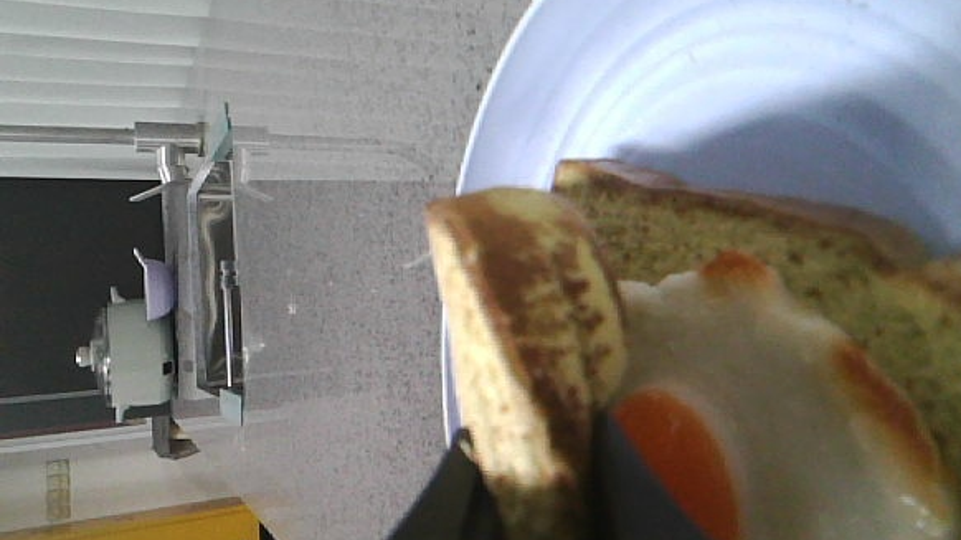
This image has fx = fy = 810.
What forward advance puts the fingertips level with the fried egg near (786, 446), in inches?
0.7 in in the pointing direction.
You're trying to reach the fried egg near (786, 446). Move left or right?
Right, that's it.
